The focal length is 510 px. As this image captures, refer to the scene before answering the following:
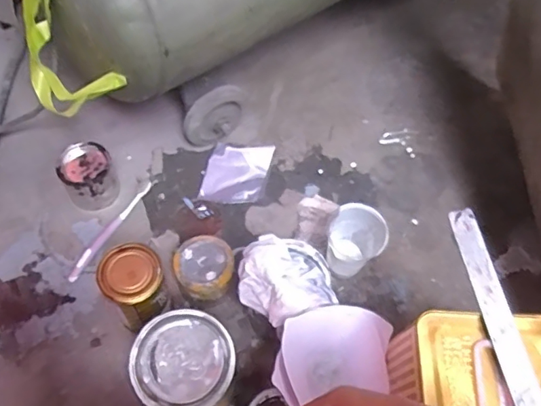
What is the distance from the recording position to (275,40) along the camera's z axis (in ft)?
2.93

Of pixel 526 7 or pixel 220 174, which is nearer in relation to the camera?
pixel 526 7

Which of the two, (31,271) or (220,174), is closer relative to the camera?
(31,271)

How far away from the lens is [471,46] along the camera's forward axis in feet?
3.20

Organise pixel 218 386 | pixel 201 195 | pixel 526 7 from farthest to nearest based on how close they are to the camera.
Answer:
pixel 201 195
pixel 526 7
pixel 218 386

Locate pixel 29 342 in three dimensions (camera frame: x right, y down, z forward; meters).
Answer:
(-0.316, 0.183, 0.665)

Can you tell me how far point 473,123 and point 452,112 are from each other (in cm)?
4.0

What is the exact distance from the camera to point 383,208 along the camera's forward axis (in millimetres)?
790

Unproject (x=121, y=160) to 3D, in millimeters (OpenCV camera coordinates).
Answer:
(-237, -68, 813)

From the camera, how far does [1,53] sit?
910mm

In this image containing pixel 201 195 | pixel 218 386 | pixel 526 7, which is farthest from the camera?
pixel 201 195

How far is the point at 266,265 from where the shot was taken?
563 mm

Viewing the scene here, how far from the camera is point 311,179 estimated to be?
0.81 metres

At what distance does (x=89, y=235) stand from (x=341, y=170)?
0.40 metres

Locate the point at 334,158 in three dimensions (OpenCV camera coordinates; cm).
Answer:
(10.2, -7.1, 82.5)

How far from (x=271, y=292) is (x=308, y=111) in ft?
1.29

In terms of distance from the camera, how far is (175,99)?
32.74 inches

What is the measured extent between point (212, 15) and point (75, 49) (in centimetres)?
15.3

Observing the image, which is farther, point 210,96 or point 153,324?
point 210,96

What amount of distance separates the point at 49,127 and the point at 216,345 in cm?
49.3

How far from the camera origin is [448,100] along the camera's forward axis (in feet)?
2.97

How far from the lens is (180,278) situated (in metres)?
0.64

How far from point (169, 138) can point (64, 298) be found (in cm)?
29.4
